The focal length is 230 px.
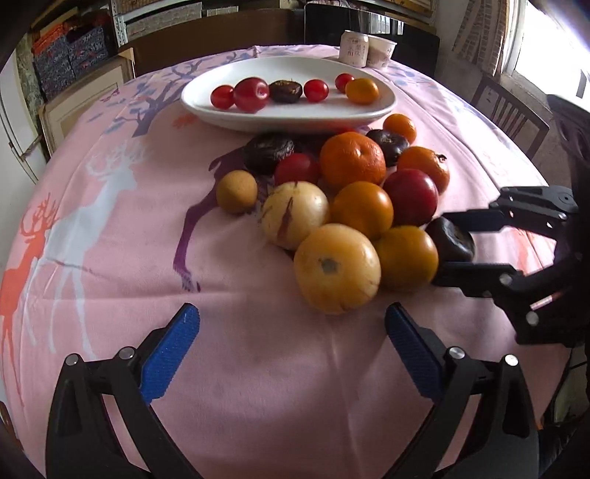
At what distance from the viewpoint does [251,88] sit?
178 mm

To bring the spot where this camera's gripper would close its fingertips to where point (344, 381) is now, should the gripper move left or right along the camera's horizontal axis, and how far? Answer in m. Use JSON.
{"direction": "right", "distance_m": 0.026}

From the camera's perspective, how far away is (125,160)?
182mm

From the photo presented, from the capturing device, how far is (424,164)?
0.455 feet

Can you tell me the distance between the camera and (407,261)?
0.334 ft

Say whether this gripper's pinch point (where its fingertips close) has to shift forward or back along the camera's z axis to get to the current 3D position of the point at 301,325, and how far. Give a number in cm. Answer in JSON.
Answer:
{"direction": "back", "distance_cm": 2.0}

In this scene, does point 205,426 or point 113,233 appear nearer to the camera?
point 205,426

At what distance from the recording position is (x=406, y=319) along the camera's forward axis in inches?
3.53

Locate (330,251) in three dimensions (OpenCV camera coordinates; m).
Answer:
(0.017, 0.004, 0.100)

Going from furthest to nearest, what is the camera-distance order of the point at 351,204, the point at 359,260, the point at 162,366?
the point at 351,204 > the point at 359,260 > the point at 162,366

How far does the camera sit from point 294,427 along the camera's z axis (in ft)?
0.266

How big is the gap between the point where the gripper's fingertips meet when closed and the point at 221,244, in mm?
55

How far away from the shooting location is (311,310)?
115 millimetres

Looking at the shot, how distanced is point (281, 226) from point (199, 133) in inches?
6.41

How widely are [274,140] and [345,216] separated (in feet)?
0.284

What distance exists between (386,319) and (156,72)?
672 millimetres

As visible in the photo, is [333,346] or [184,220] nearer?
[333,346]

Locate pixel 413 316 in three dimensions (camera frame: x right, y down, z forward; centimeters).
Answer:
(7.0, 4.2, 11.2)

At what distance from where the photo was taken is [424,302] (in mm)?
117

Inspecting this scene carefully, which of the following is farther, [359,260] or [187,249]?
[187,249]

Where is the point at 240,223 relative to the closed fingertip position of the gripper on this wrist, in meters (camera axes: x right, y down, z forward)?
(-0.033, -0.048, 0.013)

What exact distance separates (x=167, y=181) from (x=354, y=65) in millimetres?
472

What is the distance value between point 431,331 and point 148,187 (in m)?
0.216

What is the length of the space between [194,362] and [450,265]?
149 mm

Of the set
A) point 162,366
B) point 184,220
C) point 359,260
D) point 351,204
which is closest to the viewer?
point 162,366

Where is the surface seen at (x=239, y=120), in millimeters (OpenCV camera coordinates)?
(-41, -95, 155)

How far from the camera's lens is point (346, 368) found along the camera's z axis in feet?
0.323
